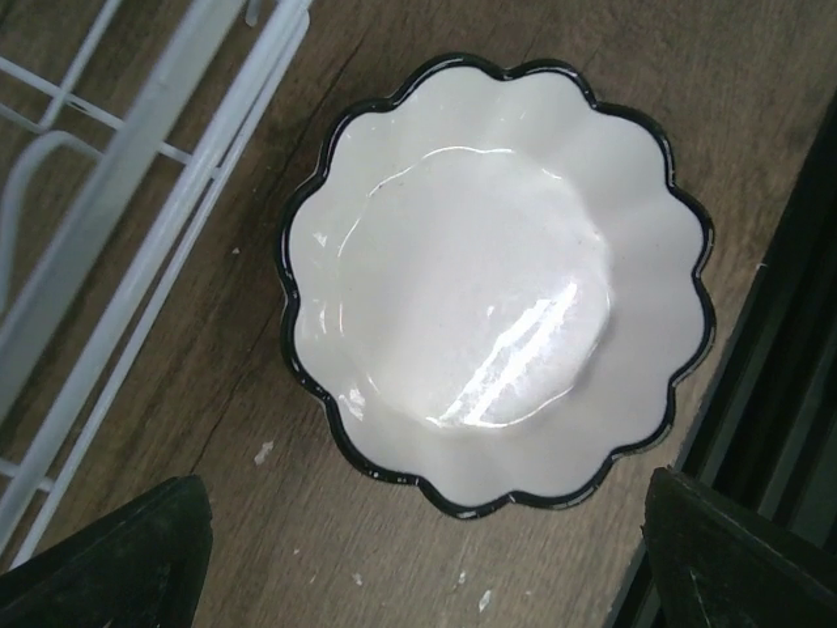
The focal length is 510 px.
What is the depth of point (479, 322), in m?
0.19
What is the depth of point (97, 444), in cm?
17.3
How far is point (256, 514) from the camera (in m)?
0.18
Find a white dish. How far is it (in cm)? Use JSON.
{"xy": [492, 254], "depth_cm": 19.2}
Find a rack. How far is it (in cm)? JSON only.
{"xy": [30, 319], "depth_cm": 17.0}
